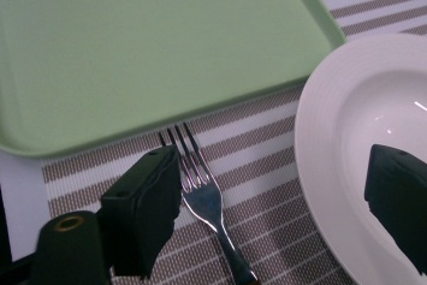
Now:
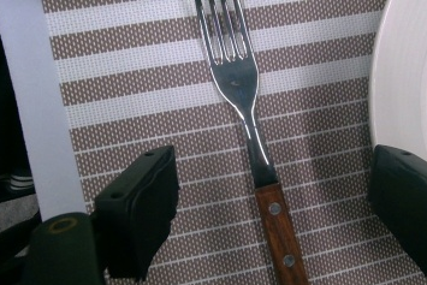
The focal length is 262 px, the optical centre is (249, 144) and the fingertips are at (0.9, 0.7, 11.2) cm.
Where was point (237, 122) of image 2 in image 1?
[211, 234]
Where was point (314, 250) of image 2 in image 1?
out of view
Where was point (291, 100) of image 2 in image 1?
[251, 206]
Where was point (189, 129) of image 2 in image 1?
[172, 250]
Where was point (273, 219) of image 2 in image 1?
out of view
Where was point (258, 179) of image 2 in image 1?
[239, 282]
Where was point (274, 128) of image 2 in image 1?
[243, 232]
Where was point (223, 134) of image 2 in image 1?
[201, 247]
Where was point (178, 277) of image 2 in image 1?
out of view
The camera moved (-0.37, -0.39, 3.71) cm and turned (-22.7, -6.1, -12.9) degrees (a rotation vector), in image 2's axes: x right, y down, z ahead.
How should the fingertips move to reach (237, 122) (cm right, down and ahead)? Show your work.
Same point in image 1: (211, 234)
Lens distortion: small
Without the rotation = (211, 234) rotated by (22.7, 6.1, 12.9) degrees = (234, 120)
Disparity in x = 234 - 237 = -3 px, too small to triangulate
Estimated depth: about 13.4 cm
Right of the camera = (x - centre x) * depth / focal length = (237 - 249) * 13.4 / 262 = -0.6 cm
Down from the camera = (y - centre y) * depth / focal length = (122 - 144) * 13.4 / 262 = -1.1 cm
From the fingertips = (right, down, depth) - fingertips = (-0.6, -1.1, 13.4) - (0.9, 0.7, 11.2) = (-1.5, -1.8, 2.2) cm
Between the fingers? no
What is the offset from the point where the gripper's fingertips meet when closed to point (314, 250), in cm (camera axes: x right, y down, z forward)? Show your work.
Same point in image 1: out of view, so can't triangulate
Estimated depth: about 14.1 cm
Right of the camera = (x - centre x) * depth / focal length = (314 - 249) * 14.1 / 262 = 3.5 cm
Down from the camera = (y - centre y) * depth / focal length = (250 - 144) * 14.1 / 262 = 5.7 cm
From the fingertips = (right, down, depth) - fingertips = (3.5, 5.7, 14.1) - (0.9, 0.7, 11.2) = (2.6, 5.0, 2.9) cm
Between the fingers? no
